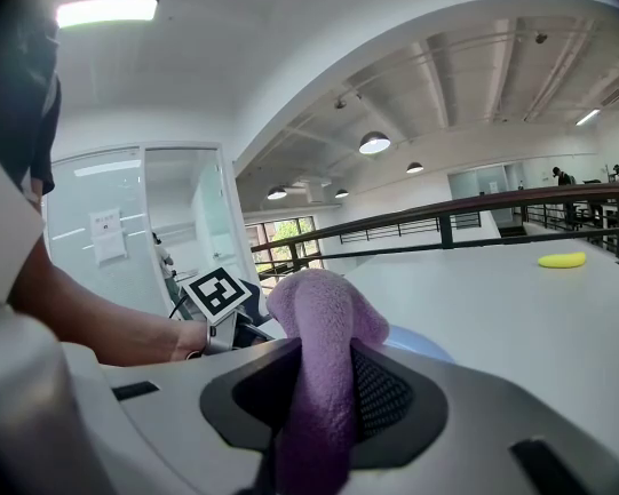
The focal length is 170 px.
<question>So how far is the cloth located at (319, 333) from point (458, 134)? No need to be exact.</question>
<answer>About 7.67 m.</answer>
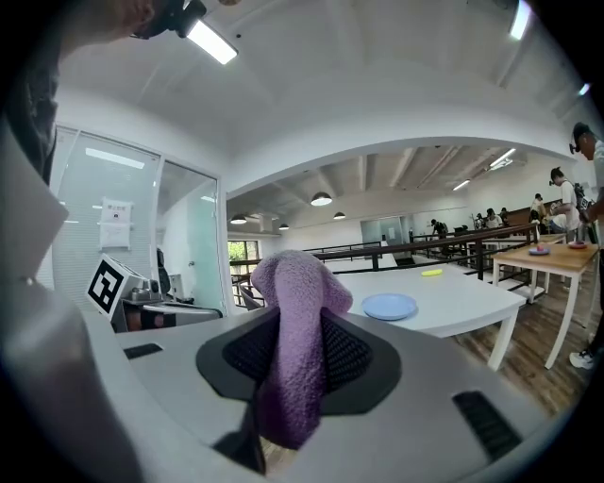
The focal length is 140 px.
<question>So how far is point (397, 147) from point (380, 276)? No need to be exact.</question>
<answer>About 1.71 m.</answer>
